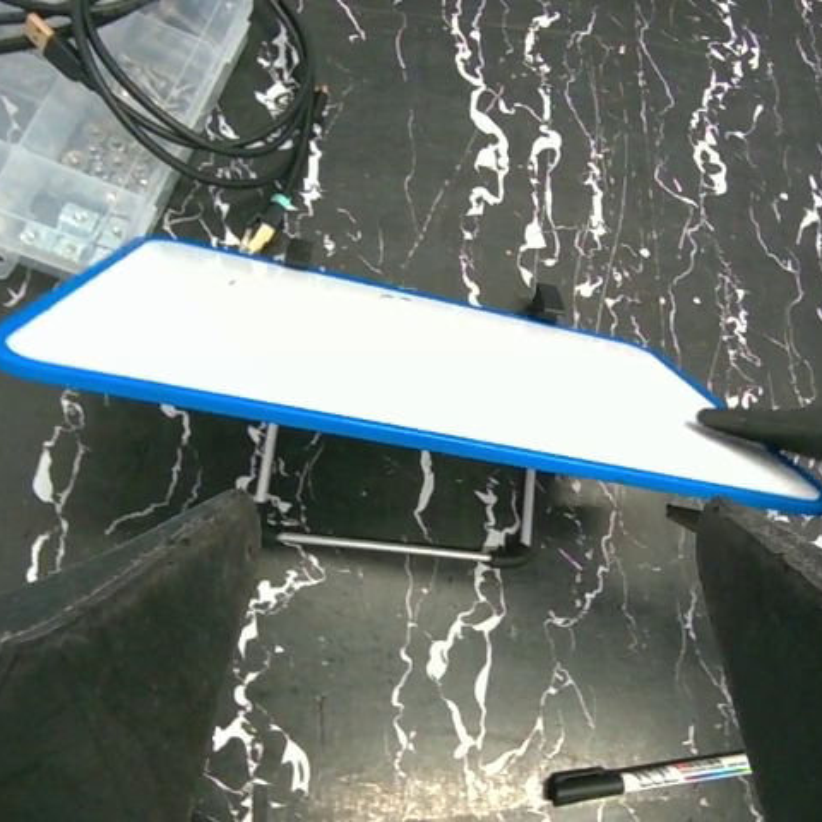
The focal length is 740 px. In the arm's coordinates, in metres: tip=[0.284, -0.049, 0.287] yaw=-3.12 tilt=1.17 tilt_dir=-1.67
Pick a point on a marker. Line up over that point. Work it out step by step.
Marker: at (588, 783)
Going straight down, the gripper lands at: (334, 579)
Gap right in the picture: about 0.143 m
Gap up in the picture: about -0.107 m
Picture right, in the arm's axes = (cos(yaw), sin(yaw)) = (cos(-3.12), sin(-3.12)) = (-1.000, -0.022)
Picture up, in the arm's axes = (-sin(yaw), cos(yaw)) = (0.022, -1.000)
Move = gap right * picture right + gap up * picture up = 0.143 * (-1.000, -0.022) + (-0.107) * (0.022, -1.000) = (-0.145, 0.104) m
Goal = tip + move = (0.284, -0.049) + (-0.145, 0.104) = (0.139, 0.055) m
Length of the move = sqrt((-0.145)^2 + 0.104^2) = 0.178 m
Lined up already (within 0.02 m)? 0.178 >= 0.02, so no
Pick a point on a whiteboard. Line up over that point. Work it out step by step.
Whiteboard: at (199, 329)
Going straight down, the gripper lands at: (334, 579)
Gap right in the picture: about -0.068 m
Gap up in the picture: about 0.079 m
Picture right, in the arm's axes = (cos(yaw), sin(yaw)) = (cos(-3.12), sin(-3.12)) = (-1.000, -0.022)
Picture up, in the arm's axes = (-sin(yaw), cos(yaw)) = (0.022, -1.000)
Move = gap right * picture right + gap up * picture up = -0.068 * (-1.000, -0.022) + 0.079 * (0.022, -1.000) = (0.070, -0.078) m
Goal = tip + move = (0.284, -0.049) + (0.070, -0.078) = (0.354, -0.127) m
Length of the move = sqrt(0.070^2 + (-0.078)^2) = 0.105 m
Lined up already (within 0.02 m)? 0.105 >= 0.02, so no
